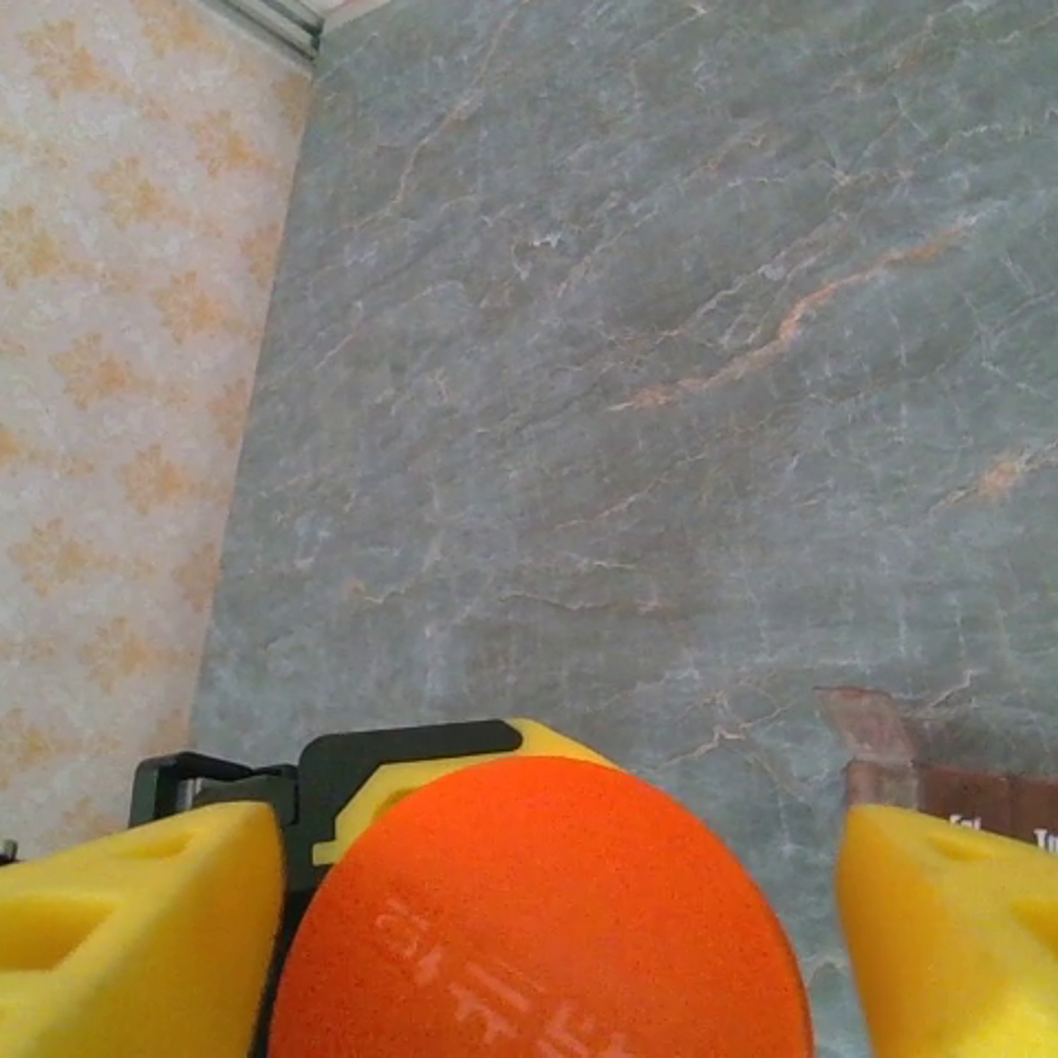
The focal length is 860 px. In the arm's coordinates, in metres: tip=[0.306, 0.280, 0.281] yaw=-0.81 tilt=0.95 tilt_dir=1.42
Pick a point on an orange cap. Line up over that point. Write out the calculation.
Orange cap: pixel (536, 904)
Where the gripper would land: (561, 845)
Error right in the image ≈ 0.004 m
Error up in the image ≈ -0.004 m
Image right, in the arm's axes = (cos(yaw), sin(yaw)) = (cos(-0.81), sin(-0.81)) = (0.689, -0.724)
Image up, in the arm's axes = (-sin(yaw), cos(yaw)) = (0.724, 0.689)
Move = error right · image right + error up · image up = 0.004 · (0.689, -0.724) + (-0.004) · (0.724, 0.689) = (0.000, -0.006) m
New position = tip + move = (0.306, 0.280) + (0.000, -0.006) = (0.306, 0.274) m
Distance to move = √(0.000² + (-0.006)²) = 0.006 m
Lined up before moving (within 0.02 m)? 0.006 < 0.02, so yes
